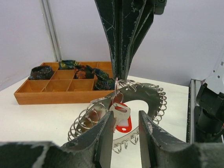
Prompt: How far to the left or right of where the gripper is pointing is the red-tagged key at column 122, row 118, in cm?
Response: left 0.4 centimeters

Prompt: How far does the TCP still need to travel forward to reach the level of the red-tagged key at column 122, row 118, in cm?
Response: 1.2 centimeters

